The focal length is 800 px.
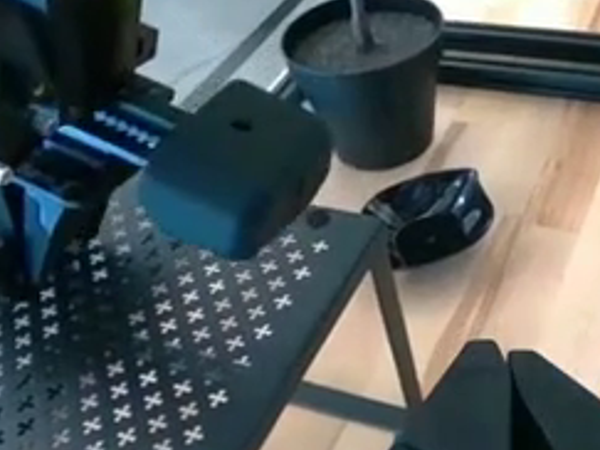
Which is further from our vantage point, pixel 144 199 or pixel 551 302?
pixel 551 302

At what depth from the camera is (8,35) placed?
0.23 m

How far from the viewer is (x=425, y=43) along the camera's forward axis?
0.57 m

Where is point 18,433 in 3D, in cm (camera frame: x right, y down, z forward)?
(-9.9, 7.6, 30.8)

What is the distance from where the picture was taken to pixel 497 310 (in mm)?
487

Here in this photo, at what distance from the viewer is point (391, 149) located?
0.60 metres

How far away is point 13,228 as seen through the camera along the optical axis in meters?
0.31

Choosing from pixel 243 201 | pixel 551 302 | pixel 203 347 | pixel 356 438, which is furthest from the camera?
pixel 551 302

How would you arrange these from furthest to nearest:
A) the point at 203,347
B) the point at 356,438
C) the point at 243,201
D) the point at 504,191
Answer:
the point at 504,191 > the point at 356,438 > the point at 203,347 > the point at 243,201

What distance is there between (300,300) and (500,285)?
0.22 metres

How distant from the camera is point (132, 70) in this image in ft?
0.89

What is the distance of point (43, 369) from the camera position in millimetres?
329

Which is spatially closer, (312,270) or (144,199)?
(144,199)

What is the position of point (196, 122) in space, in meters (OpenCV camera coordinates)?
(-0.030, -0.031, 0.256)

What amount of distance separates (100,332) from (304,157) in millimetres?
129

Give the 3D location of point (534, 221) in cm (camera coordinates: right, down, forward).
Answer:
(16.3, -0.3, 53.6)

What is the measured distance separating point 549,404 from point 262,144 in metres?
0.18

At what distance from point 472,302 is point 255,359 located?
228 millimetres

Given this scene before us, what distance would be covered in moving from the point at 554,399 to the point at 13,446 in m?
0.26

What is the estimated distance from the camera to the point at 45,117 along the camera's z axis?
0.26 meters

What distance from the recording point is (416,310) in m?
0.50

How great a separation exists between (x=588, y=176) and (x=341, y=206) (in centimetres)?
18.2
